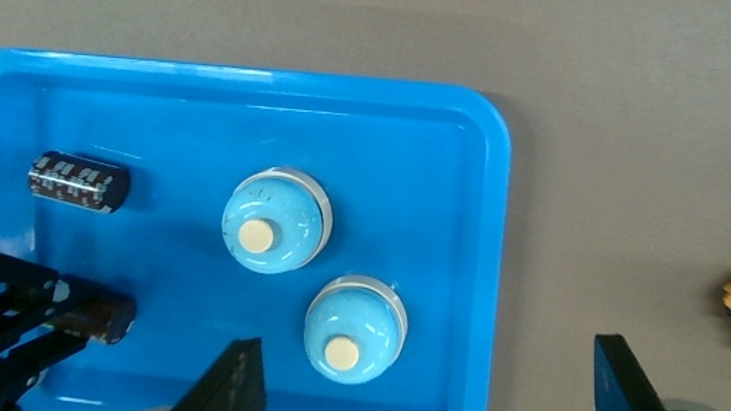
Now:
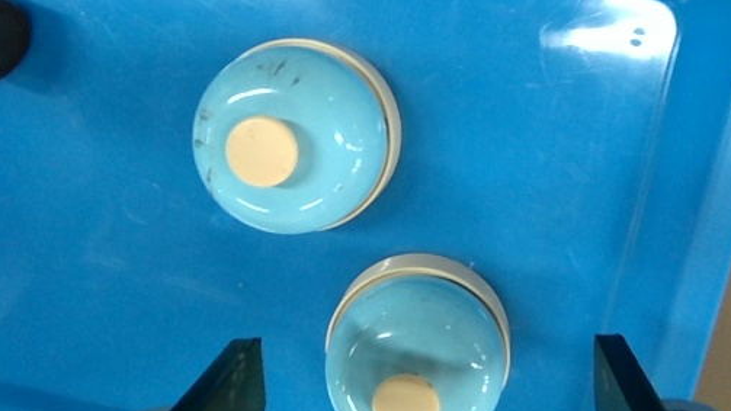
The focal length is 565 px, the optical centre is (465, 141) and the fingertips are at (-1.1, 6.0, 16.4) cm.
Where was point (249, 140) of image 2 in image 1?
[249, 231]
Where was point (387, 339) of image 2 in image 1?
[331, 321]
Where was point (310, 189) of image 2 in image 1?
[283, 249]
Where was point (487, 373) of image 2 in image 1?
[387, 335]
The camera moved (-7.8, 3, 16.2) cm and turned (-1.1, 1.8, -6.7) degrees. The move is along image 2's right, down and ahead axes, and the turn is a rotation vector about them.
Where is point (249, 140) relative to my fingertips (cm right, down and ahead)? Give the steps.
Match in image 1: (249, 231)
Lens distortion: small
Corrected for the turn = (249, 231) rotated by (1.1, -1.8, 6.7) degrees = (220, 194)
Disparity in y = 194 − 140 = 54 px
Pixels from centre = 194 − 141 = 53 px
Depth = (focal length × move down − pixels from centre × move ahead) / disparity = (565 × 3 − 53 × 16.2) / 54 = (1695 − 858.6) / 54 = 836.4 / 54 = 15.5 cm
Right of the camera = (x − centre x) × depth / focal length = (249 − 465) × 15.5 / 565 = -5.9 cm
Down from the camera = (y − centre y) × depth / focal length = (140 − 141) × 15.5 / 565 = 0.0 cm
From the fingertips = (right, down, depth) − fingertips = (-5.9, 0.0, 15.5) − (-1.1, 6.0, 16.4) = (-4.8, -6.0, -0.9) cm
Between the fingers? no
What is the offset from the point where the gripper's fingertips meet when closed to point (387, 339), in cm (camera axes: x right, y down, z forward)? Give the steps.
Match in image 1: (331, 321)
Lens distortion: small
Corrected for the turn = (331, 321) rotated by (1.1, -1.8, 6.7) degrees = (293, 293)
Disparity in x = 293 − 387 = -94 px
Pixels from centre = 293 − 465 = -172 px
Depth = (focal length × move right − pixels from centre × move ahead) / disparity = (565 × (-7.8) − (-172) × 16.2) / (-94) = (-4407 − (-2786.4)) / (-94) = -1620.6 / (-94) = 17.2 cm
Right of the camera = (x − centre x) × depth / focal length = (387 − 465) × 17.2 / 565 = -2.4 cm
Down from the camera = (y − centre y) × depth / focal length = (339 − 141) × 17.2 / 565 = 6.0 cm
From the fingertips = (right, down, depth) − fingertips = (-2.4, 6.0, 17.2) − (-1.1, 6.0, 16.4) = (-1.3, 0.0, 0.8) cm
Between the fingers? maybe
